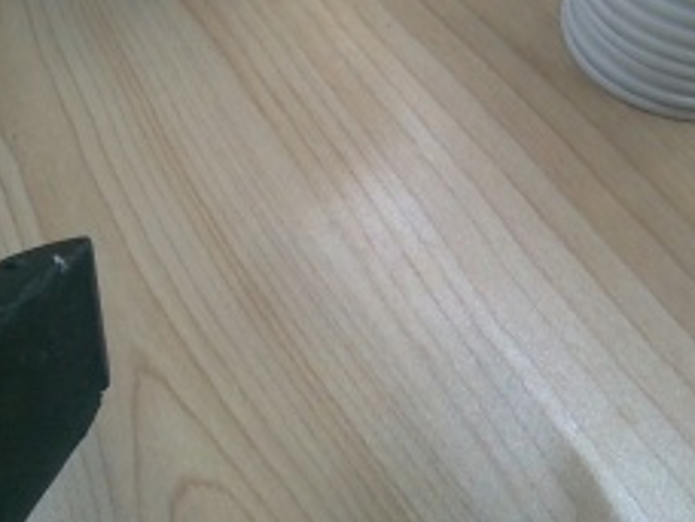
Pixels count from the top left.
In terms of distance to the camera, between pixel 230,395 and pixel 382,59 the larger belongs to pixel 382,59.
In terms of distance to the camera, between pixel 205,129 and pixel 236,489 the larger belongs to pixel 205,129.
In terms of distance to the camera, between pixel 507,135 and pixel 156,22 the larger belongs to pixel 156,22.
From where the picture was taken, pixel 513,41 is about 0.194 metres away.
The direct distance between pixel 236,489 and pixel 507,135 works out to 0.111 metres.
Pixel 382,59 and pixel 205,129 are 0.056 metres apart.
